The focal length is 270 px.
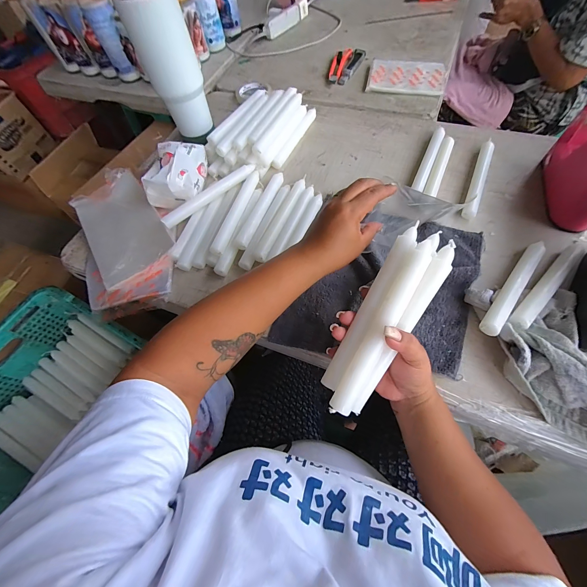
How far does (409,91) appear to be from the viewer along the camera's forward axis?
65.4 centimetres

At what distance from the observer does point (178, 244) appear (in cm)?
47.4

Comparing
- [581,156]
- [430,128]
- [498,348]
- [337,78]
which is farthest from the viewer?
[337,78]

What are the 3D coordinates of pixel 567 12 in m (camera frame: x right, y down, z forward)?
(0.720, -0.740, 0.711)

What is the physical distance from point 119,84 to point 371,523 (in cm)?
116.4

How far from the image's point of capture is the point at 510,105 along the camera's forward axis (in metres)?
0.86

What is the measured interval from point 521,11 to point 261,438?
1257 mm

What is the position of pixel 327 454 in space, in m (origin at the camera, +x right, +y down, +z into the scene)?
(0.045, 0.213, 0.361)

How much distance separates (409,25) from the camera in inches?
31.57

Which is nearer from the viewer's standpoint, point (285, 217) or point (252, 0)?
point (285, 217)

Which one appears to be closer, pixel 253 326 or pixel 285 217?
pixel 253 326

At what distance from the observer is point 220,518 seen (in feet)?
0.66

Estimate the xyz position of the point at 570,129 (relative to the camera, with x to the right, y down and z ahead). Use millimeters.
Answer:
(474, -281, 463)

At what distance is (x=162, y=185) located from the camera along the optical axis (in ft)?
1.60

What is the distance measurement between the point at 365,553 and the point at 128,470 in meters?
0.18

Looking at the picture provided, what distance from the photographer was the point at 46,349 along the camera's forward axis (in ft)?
2.38

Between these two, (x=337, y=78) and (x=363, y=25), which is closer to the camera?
(x=337, y=78)

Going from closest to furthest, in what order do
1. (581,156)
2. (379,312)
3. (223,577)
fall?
(223,577)
(379,312)
(581,156)

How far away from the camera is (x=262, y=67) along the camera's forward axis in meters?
0.79

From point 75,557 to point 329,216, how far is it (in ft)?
1.06

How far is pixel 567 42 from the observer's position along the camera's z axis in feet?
2.32

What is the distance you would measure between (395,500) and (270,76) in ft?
3.13

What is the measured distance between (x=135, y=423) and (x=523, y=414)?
41.5cm
